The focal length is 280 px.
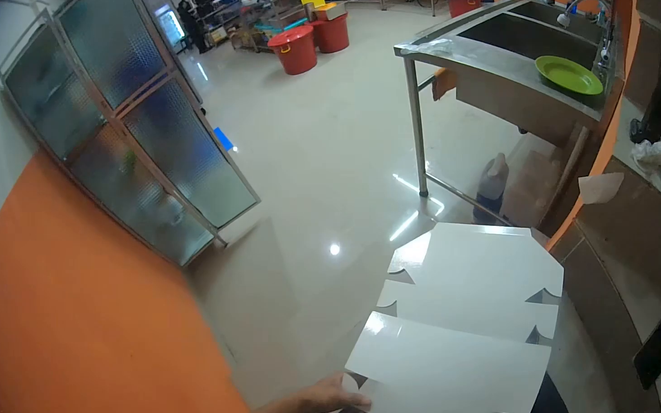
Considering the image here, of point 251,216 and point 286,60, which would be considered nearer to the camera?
point 251,216

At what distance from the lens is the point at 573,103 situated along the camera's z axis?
44.4cm

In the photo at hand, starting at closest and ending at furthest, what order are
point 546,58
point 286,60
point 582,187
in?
point 582,187, point 546,58, point 286,60

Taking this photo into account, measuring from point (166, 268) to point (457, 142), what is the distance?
1.86 m

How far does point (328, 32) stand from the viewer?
255.1cm

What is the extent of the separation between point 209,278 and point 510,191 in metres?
1.58

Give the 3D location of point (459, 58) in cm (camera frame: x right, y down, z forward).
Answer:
(36.4, -43.9, 65.9)

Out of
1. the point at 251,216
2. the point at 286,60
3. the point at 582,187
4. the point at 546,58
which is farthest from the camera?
the point at 286,60

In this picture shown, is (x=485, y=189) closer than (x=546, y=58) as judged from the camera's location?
No

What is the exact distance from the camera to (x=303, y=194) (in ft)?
5.66

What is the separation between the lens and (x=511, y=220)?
0.99 m

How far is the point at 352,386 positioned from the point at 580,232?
459mm

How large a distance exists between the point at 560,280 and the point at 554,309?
4.6cm

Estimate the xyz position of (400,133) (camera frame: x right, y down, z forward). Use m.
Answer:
(0.513, -0.548, 1.962)

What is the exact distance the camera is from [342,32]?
8.664ft

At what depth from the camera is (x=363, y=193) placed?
5.743ft

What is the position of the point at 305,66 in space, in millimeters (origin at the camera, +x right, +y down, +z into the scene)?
(-286, -1430, 2581)

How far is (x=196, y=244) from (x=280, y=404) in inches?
53.07

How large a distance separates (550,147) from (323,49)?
2500 mm

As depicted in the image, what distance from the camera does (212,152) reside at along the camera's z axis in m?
1.28

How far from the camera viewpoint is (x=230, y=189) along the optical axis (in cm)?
149.1

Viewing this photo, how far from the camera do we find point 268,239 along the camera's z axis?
5.233ft
